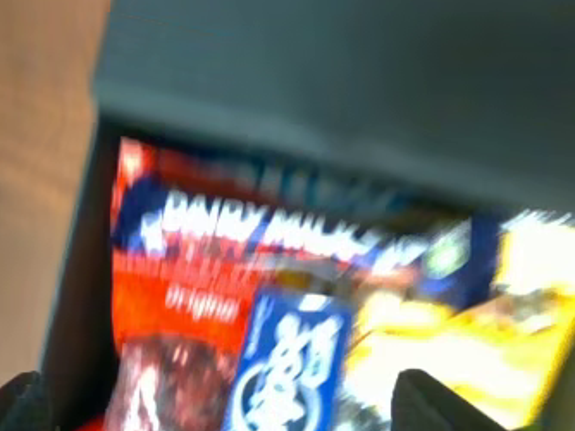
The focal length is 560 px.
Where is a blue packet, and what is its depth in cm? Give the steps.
Location: (298, 326)
Endpoints: (232, 393), (332, 414)
Size in pixels = sqrt((332 - 232)^2 + (414 - 393)^2) = 102 px
True size: about 3.6 cm
Distance from the camera = focal length * true size / size in pixels = 560 * 3.6 / 102 = 19.8 cm
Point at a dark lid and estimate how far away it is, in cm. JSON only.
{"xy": [455, 47], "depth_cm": 18.1}
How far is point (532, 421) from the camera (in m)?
0.21
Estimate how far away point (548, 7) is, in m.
0.17
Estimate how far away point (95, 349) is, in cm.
27.4
